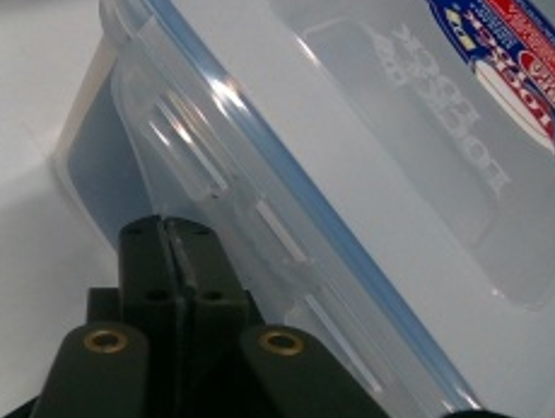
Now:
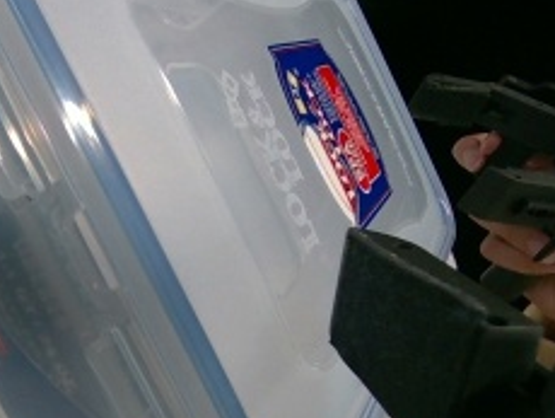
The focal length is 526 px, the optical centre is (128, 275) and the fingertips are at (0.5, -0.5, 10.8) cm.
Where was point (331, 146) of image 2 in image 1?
[512, 73]
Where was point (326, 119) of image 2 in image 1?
[501, 46]
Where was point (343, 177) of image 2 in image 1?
[532, 103]
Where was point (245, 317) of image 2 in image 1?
[437, 270]
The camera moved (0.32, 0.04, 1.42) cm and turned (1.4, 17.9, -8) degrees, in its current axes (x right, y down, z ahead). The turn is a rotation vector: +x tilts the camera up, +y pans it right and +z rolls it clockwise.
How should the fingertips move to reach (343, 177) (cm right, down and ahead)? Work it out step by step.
In image 1: (532, 103)
Lens distortion: small, but the point shifts too little to triangulate reliably
Estimated depth ≈ 13.9 cm
Right of the camera = (x - centre x) * depth / focal length = (343 - 128) * 13.9 / 526 = 5.7 cm
Down from the camera = (y - centre y) * depth / focal length = (177 - 275) * 13.9 / 526 = -2.6 cm
From the fingertips = (right, down, depth) - fingertips = (5.7, -2.6, 13.9) - (0.5, -0.5, 10.8) = (5.2, -2.1, 3.1) cm
Is that point where the fingertips would close? no
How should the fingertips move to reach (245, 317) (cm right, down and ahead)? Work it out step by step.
In image 1: (437, 270)
Lens distortion: small
With the camera's turn undone = (437, 270) rotated by (-1.4, -17.9, 8) degrees = (243, 310)
Disparity in y = 310 - 317 = -7 px, too small to triangulate
Estimated depth ≈ 10.7 cm
Right of the camera = (x - centre x) * depth / focal length = (245 - 128) * 10.7 / 526 = 2.4 cm
Down from the camera = (y - centre y) * depth / focal length = (317 - 275) * 10.7 / 526 = 0.9 cm
From the fingertips = (right, down, depth) - fingertips = (2.4, 0.9, 10.7) - (0.5, -0.5, 10.8) = (1.9, 1.4, -0.1) cm
Is that point where the fingertips would close? maybe
